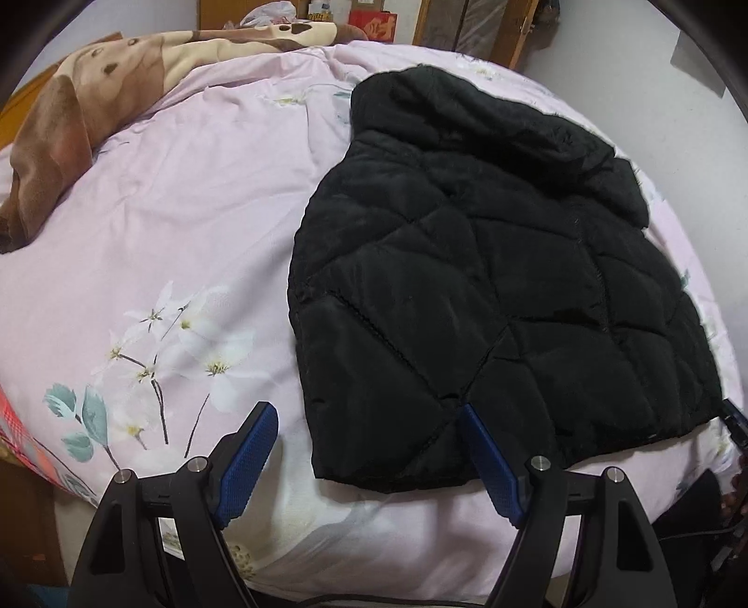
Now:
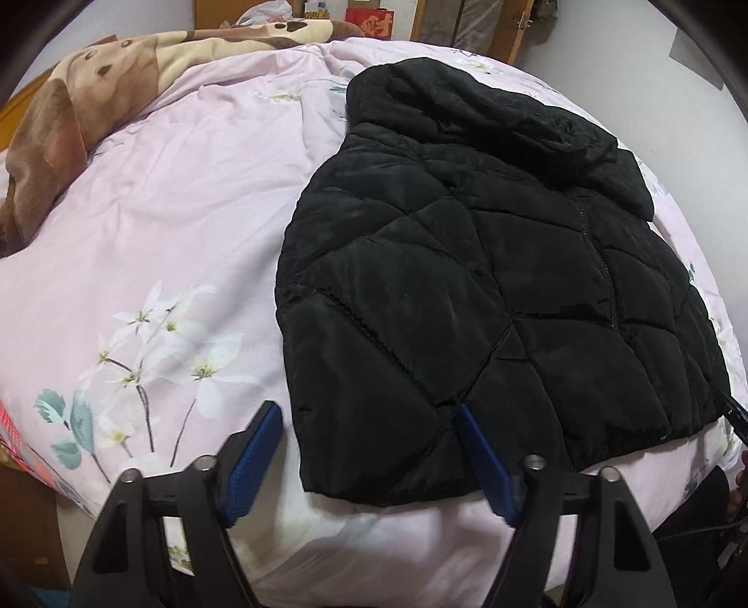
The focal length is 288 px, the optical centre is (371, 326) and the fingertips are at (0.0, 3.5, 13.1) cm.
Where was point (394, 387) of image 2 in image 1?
[399, 383]
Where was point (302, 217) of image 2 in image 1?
[311, 223]
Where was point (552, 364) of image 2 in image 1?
[545, 364]
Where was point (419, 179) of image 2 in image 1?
[421, 187]
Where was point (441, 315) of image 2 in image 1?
[442, 318]
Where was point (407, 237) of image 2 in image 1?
[410, 245]
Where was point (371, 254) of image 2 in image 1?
[378, 260]
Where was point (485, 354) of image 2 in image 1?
[483, 354]
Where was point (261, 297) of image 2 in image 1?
[271, 298]
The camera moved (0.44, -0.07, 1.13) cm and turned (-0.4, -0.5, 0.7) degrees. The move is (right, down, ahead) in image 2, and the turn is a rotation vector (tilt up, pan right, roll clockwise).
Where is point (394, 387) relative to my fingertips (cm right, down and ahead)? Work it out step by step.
Same point in image 1: (399, 383)
Lens distortion: small
With the camera's turn undone = (399, 383) rotated by (0.4, 0.5, -0.7) degrees = (402, 381)
Shift in x = 402 - 394 = 8 px, too small to triangulate
Depth by eye ≈ 11.2 cm
Right of the camera = (x - centre x) · depth / focal length = (394 - 371) · 11.2 / 288 = 0.9 cm
Down from the camera = (y - centre y) · depth / focal length = (387 - 326) · 11.2 / 288 = 2.4 cm
From the fingertips = (right, down, depth) - fingertips = (0.9, 2.4, 11.2) - (0.0, 3.5, 13.1) = (0.9, -1.1, -1.9) cm
Between the fingers? maybe
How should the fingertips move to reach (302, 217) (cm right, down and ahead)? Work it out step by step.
Same point in image 1: (311, 223)
Lens distortion: too large to triangulate
Depth by eye ≈ 16.0 cm
Right of the camera ≈ -4.1 cm
Down from the camera ≈ -6.5 cm
From the fingertips = (right, down, depth) - fingertips = (-4.1, -6.5, 16.0) - (0.0, 3.5, 13.1) = (-4.1, -10.0, 2.9) cm
Between the fingers? no
